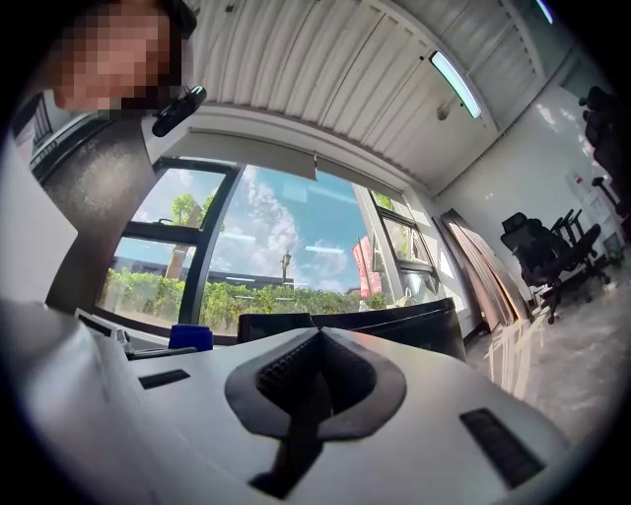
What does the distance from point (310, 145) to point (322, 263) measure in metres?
1.608

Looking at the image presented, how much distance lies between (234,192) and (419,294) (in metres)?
2.499

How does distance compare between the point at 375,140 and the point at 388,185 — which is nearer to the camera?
the point at 375,140

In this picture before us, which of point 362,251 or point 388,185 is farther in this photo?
point 388,185

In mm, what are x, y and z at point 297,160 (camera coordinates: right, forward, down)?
(-285, 1582, -1125)

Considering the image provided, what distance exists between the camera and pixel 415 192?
2.304 m

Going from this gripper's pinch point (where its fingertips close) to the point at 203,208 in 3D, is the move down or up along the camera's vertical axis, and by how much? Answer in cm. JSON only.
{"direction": "up", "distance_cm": 41.6}

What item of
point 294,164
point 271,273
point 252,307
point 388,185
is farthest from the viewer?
point 388,185

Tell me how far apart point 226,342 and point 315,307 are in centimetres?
64.6

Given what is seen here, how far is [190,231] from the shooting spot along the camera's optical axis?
81.5cm

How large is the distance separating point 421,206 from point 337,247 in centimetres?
178.8

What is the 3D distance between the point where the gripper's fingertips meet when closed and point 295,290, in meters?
1.010

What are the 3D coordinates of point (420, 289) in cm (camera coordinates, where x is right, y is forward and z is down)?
(141.4, 186.3, 49.5)

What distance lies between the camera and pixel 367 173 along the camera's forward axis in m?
2.142

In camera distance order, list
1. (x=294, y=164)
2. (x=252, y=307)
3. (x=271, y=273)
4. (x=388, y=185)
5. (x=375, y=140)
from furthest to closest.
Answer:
(x=388, y=185), (x=375, y=140), (x=294, y=164), (x=271, y=273), (x=252, y=307)

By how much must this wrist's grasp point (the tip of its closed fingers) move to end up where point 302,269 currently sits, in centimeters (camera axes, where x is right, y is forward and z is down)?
(-14.5, 106.9, 6.7)

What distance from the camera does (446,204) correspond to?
99.13 inches

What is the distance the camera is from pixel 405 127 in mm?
1711

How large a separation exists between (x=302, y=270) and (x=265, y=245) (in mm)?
351

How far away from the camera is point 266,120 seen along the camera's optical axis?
143.0 cm

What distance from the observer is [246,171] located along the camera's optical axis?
1373 mm

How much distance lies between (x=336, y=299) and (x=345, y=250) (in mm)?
519

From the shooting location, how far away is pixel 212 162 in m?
1.126

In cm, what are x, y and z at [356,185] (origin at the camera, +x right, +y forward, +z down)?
(52.6, 207.4, -103.1)

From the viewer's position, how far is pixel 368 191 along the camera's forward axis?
1971 millimetres

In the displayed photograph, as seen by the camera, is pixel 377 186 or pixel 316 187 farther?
pixel 377 186

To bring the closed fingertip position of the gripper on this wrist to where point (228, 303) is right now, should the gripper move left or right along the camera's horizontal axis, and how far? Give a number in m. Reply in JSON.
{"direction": "left", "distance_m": 0.567}
